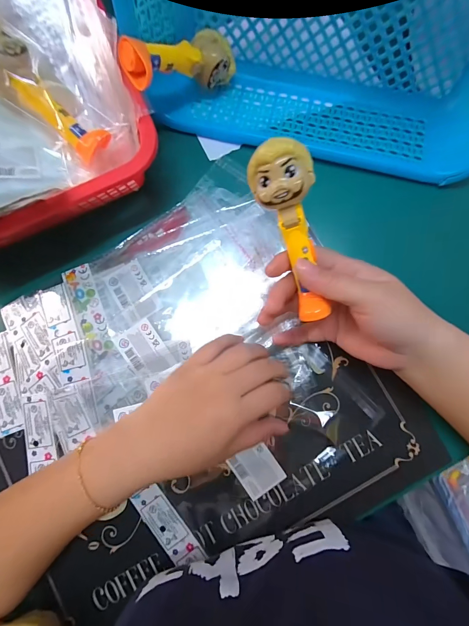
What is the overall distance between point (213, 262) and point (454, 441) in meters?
0.283

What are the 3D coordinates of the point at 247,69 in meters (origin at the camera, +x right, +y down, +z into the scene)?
(0.014, -0.279, 0.336)

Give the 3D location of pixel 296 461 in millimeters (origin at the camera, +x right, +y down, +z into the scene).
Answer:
(58, 140, 278)

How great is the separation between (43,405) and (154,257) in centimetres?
18.1

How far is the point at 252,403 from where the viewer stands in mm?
232

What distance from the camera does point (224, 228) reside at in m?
0.304

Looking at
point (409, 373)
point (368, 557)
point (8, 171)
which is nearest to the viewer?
point (368, 557)

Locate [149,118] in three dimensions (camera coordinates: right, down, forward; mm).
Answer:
(-73, -167, 252)

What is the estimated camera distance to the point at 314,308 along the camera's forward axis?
0.217 m

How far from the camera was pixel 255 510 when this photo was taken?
27.4 centimetres

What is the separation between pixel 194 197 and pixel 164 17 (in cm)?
16.4

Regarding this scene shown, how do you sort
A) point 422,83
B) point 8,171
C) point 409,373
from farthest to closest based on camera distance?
point 422,83
point 8,171
point 409,373

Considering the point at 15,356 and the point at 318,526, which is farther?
the point at 15,356

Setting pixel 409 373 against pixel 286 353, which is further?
pixel 286 353

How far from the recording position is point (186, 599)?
0.202m

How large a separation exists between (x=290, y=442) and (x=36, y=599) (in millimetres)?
269

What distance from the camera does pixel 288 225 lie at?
8.04 inches

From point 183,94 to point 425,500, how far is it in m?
0.959

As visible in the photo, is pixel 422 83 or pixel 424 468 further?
pixel 422 83

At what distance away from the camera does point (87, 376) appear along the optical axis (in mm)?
284

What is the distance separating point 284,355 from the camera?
0.289 m

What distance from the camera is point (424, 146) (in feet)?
1.010

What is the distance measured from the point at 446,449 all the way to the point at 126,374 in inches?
12.16
